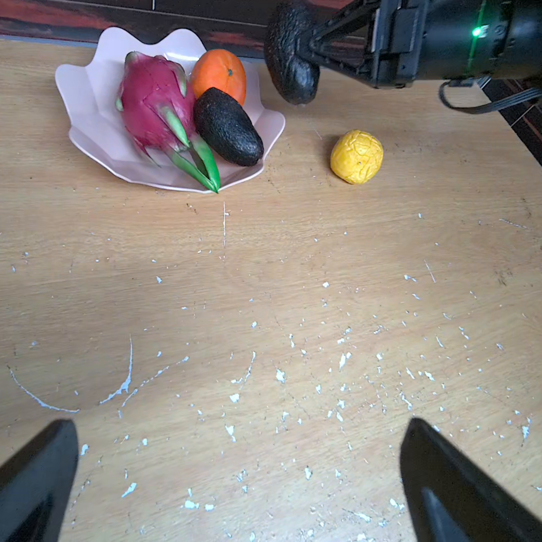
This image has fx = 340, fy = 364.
1. In this gripper camera view, is the yellow lemon narrow enough to fit between fingers that open to 15 cm? Yes or no?
Yes.
2. Holding the camera still, in which sideways direction must the yellow lemon be moved to be centred in the image?
left
